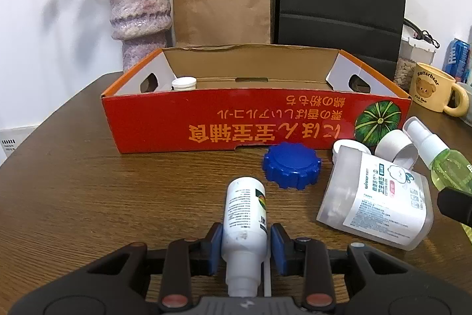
- If some code reports x(the vase @ 140,15) > x(the white cap @ 428,143) for this photo, which way across the image, right or left, does its x-axis run?
- Left
- If the arm was aimed at the vase @ 140,15 but stopped at the blue lid @ 288,164, on which side of its target did it miss, left or right?
- Right
- Assuming the white cap @ 428,143 and the blue lid @ 288,164 were identical in real size, which would cover fewer pixels, the blue lid @ 288,164 or the white cap @ 428,143?
- The blue lid
- Sorting the vase @ 140,15 and the white cap @ 428,143 by pixel row counted from the top, smallest first, which ends up first in the list: the vase @ 140,15 or the white cap @ 428,143?
- The vase
- A gripper starting at the camera moves straight at a fixed speed. Which of the blue lid @ 288,164 or the vase @ 140,15 takes less time to reach?
- The blue lid
